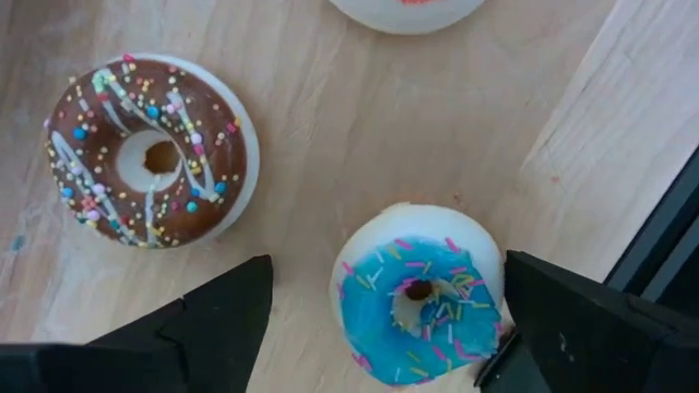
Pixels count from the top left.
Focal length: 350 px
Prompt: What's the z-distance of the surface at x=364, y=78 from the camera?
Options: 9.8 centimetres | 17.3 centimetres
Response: 9.8 centimetres

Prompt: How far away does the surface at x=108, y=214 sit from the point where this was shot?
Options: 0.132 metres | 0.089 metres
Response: 0.089 metres

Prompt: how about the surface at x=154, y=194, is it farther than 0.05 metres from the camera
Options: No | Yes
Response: Yes

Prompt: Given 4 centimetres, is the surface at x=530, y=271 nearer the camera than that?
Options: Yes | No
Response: No

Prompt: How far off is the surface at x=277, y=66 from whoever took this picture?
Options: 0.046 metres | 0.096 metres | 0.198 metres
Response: 0.096 metres

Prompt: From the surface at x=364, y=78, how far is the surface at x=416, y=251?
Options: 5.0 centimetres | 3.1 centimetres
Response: 5.0 centimetres

